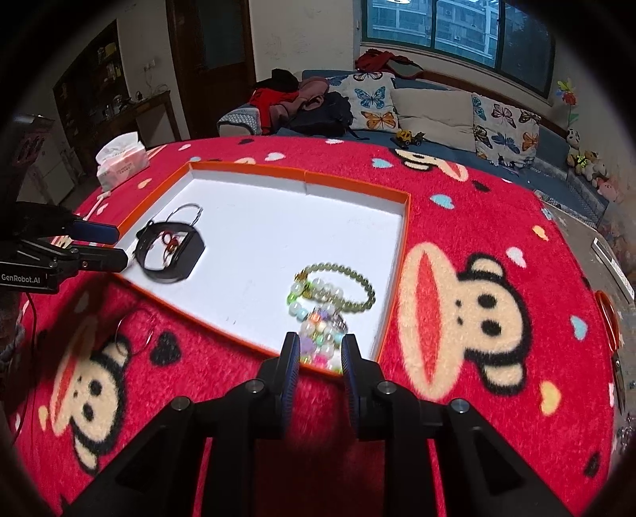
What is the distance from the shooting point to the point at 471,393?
0.448ft

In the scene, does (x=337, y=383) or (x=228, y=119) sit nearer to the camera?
(x=337, y=383)

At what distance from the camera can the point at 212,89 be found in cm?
169.6

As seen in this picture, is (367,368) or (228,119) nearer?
(367,368)

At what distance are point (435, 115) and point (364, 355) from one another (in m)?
1.692

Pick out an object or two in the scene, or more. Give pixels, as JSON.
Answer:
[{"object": "bracelets", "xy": [326, 306]}, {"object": "orange ring", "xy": [608, 318]}]

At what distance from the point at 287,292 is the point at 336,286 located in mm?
39

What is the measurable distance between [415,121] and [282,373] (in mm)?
1681

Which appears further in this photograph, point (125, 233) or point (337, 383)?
point (125, 233)

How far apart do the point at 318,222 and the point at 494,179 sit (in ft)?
1.105

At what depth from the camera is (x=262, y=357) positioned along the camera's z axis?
6.44 inches

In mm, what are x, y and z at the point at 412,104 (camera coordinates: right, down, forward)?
(616, -1111, 1220)

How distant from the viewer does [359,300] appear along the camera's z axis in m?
0.187

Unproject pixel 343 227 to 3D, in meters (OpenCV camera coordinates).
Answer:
(0.025, -0.047, 0.239)

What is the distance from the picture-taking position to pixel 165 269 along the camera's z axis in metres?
0.187

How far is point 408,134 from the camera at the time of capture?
1.161m

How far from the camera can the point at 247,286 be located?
7.83 inches

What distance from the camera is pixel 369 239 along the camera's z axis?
0.752ft
